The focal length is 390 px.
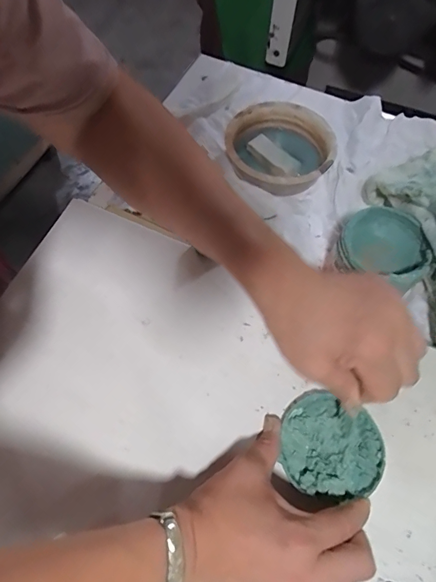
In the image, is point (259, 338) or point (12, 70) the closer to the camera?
point (12, 70)

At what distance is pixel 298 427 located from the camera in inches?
12.92

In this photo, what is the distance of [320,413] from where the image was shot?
331 millimetres

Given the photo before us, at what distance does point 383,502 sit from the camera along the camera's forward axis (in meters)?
0.305

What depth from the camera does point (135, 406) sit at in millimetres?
338

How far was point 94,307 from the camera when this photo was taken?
37.5 centimetres

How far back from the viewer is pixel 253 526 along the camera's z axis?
256mm

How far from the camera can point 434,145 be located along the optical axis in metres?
0.502

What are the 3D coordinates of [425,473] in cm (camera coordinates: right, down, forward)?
(16.8, 14.8, 31.8)

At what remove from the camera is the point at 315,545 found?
25.2 cm

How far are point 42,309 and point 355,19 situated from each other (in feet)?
3.075

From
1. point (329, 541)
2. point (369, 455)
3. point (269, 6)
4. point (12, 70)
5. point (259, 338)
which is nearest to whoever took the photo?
point (12, 70)

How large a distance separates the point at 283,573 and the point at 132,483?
130mm

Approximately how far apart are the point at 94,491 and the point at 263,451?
5.33 inches

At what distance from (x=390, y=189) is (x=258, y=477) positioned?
287 millimetres

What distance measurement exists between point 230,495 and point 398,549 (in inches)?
5.60

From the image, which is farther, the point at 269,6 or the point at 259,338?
the point at 269,6

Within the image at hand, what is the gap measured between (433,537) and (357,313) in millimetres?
196

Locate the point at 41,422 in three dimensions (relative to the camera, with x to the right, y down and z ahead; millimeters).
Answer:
(-148, 110, 330)

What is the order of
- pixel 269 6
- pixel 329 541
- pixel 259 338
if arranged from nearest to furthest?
pixel 329 541
pixel 259 338
pixel 269 6

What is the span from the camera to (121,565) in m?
0.217

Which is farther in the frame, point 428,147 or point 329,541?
point 428,147

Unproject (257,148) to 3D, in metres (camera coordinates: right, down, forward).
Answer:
(0.047, -0.169, 0.466)
